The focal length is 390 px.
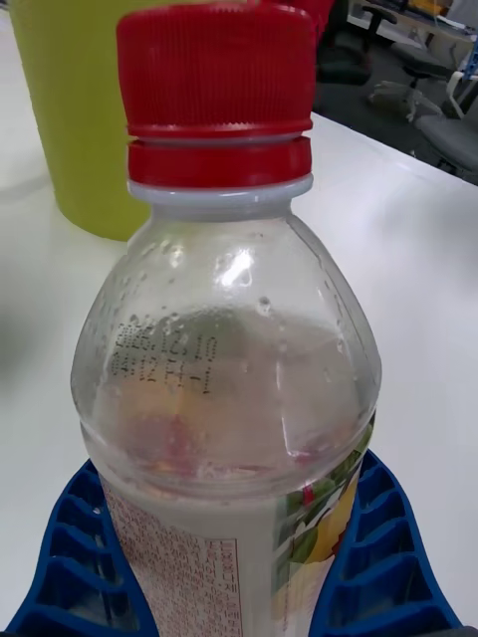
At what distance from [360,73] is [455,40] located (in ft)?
4.018

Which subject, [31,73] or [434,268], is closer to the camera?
[31,73]

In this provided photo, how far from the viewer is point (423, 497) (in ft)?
0.931

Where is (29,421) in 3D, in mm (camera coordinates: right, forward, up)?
(-134, 250, -65)

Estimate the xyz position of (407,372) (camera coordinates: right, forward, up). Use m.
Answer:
(0.157, 0.359, -0.048)

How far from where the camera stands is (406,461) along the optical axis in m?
0.300

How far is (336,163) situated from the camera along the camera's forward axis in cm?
61.4

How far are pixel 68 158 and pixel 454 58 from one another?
12.625ft

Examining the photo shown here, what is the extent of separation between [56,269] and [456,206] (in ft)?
1.928

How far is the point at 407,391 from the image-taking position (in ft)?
1.132

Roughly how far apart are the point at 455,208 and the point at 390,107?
3105 millimetres

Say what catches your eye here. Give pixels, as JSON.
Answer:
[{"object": "bottle", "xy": [224, 397]}]

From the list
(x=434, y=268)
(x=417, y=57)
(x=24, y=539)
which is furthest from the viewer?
(x=417, y=57)

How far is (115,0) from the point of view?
0.784ft

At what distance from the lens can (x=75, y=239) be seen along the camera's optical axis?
0.374 metres

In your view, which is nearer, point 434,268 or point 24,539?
point 24,539

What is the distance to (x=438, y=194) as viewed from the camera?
626 mm

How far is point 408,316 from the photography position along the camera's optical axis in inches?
16.20
